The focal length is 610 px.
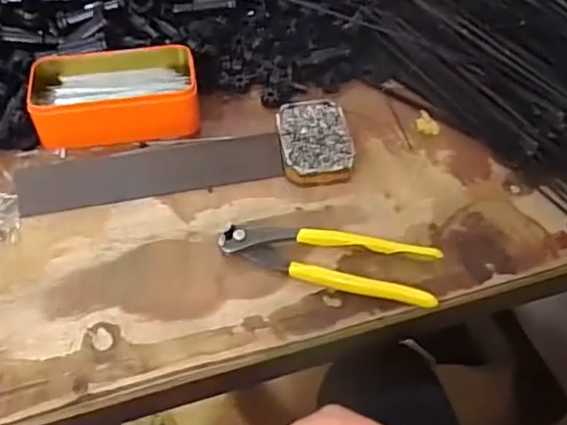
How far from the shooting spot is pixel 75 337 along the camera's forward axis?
429mm

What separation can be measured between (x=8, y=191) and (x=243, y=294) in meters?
0.219

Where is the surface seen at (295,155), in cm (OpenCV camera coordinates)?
(1.0, -4.8, 51.4)

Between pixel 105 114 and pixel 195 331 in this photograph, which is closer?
pixel 195 331

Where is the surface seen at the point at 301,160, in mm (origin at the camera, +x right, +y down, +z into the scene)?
(15, -44, 511)

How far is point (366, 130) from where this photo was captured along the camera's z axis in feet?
1.839

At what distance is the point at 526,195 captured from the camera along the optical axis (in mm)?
510

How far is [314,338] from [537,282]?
0.592 feet

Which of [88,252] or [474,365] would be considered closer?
[88,252]

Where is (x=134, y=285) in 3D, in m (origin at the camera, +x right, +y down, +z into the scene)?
(-0.112, 0.055, 0.460)

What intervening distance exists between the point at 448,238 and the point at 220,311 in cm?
18.7

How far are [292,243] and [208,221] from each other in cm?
7.1

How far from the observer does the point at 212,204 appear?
50.7 cm

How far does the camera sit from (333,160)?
0.516 m

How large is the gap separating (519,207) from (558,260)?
5.7cm

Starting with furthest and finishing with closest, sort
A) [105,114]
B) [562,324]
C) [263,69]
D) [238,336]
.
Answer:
[562,324]
[263,69]
[105,114]
[238,336]

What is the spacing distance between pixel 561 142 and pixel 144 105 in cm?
36.1

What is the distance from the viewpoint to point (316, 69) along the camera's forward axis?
582mm

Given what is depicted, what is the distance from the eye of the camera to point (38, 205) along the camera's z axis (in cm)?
49.8

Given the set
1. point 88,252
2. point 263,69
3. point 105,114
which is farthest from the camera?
point 263,69

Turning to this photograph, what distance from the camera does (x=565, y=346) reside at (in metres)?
1.022

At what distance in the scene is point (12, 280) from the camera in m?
0.459

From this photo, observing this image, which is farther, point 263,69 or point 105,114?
point 263,69
